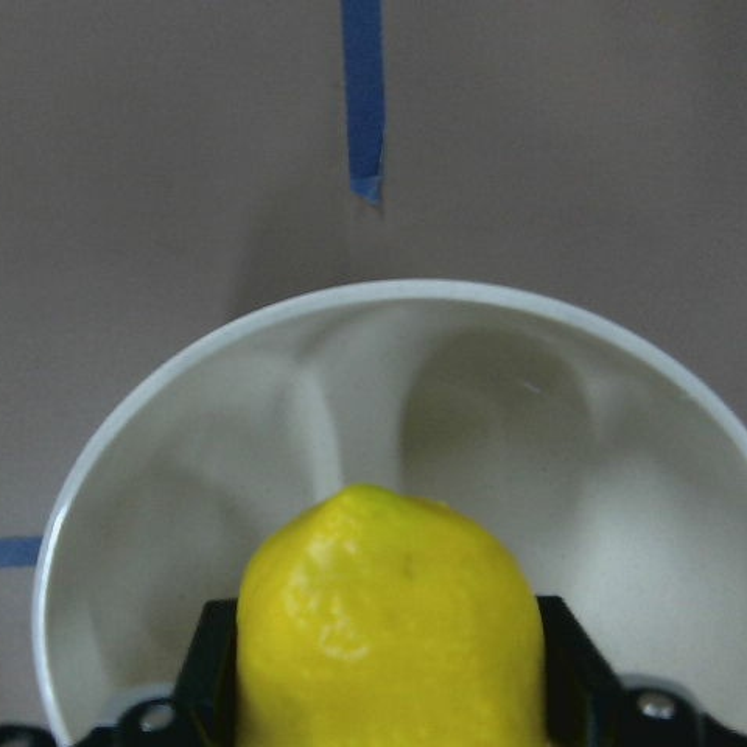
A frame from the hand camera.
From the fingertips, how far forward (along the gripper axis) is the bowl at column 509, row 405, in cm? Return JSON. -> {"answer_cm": 4.7}
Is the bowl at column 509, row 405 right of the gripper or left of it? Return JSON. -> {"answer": "right"}
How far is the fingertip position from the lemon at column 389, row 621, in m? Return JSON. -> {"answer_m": 0.038}
